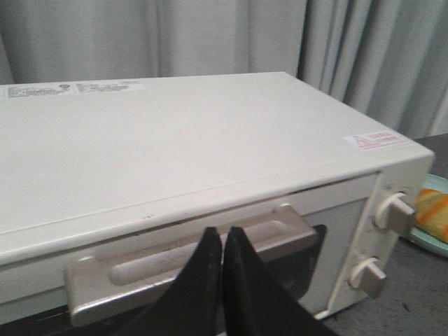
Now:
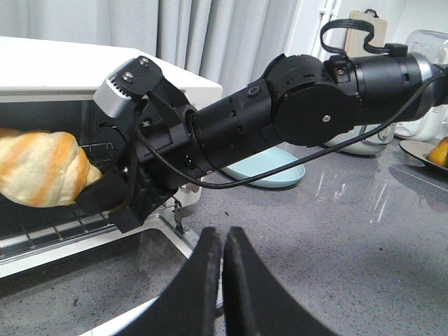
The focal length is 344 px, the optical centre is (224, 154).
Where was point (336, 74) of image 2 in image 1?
moved
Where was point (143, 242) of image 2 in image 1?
out of view
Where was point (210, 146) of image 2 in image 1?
moved
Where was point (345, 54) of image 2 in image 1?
moved
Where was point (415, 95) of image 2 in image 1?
moved
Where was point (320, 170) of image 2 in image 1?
out of view
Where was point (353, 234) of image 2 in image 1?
out of view
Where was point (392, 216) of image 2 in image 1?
out of view
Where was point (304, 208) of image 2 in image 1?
out of view
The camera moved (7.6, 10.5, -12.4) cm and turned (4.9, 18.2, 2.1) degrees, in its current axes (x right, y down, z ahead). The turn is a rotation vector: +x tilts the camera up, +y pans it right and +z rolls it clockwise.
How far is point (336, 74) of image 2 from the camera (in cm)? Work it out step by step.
Match in image 1: it moved, so can't triangulate
Estimated depth ≈ 25.3 cm
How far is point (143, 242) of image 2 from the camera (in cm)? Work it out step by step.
Match in image 1: out of view, so can't triangulate
Estimated depth ≈ 43.0 cm
